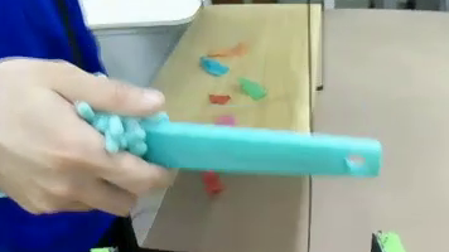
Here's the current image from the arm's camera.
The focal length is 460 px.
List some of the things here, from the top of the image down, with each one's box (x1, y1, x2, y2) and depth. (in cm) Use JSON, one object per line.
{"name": "blue toy piece", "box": [199, 57, 230, 77], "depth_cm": 56.4}
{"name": "green toy piece", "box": [240, 78, 267, 101], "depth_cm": 50.6}
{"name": "orange toy piece", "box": [202, 171, 224, 197], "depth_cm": 62.8}

